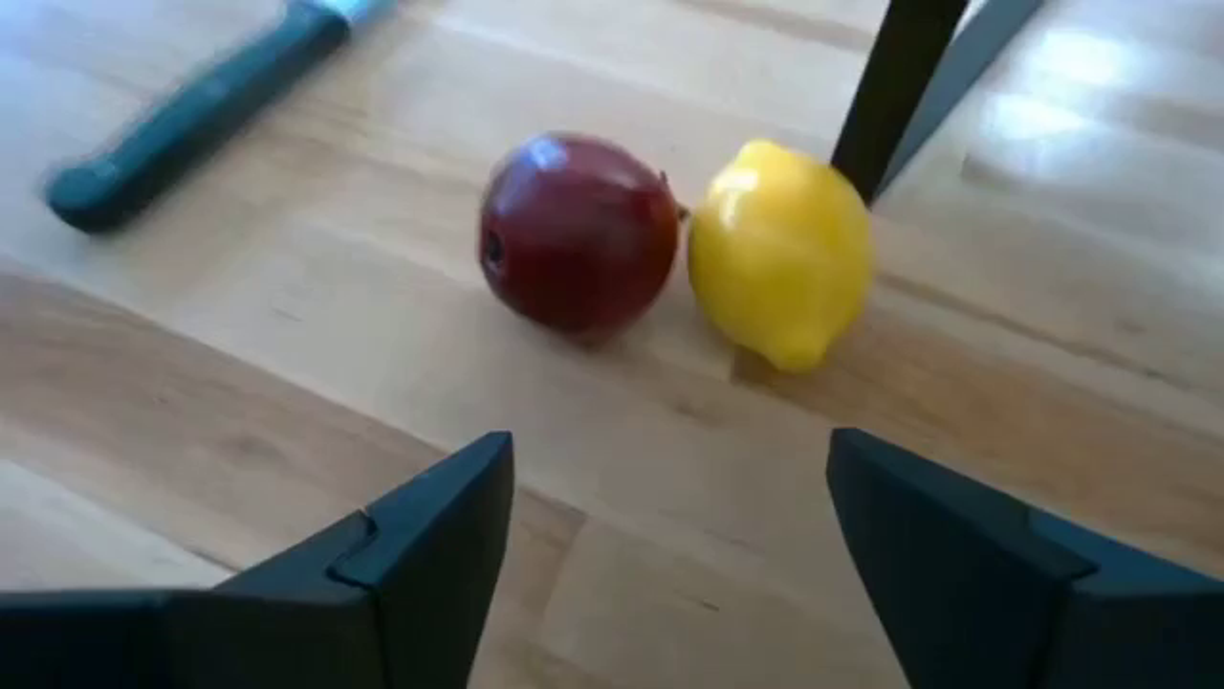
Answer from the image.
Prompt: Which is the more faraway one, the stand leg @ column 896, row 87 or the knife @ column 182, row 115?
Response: knife

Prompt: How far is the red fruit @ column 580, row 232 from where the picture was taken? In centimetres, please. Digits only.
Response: 13.6

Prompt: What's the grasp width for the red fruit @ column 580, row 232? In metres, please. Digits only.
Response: 0.046

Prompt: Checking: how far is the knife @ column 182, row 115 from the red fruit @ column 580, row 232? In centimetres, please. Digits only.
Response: 14.3

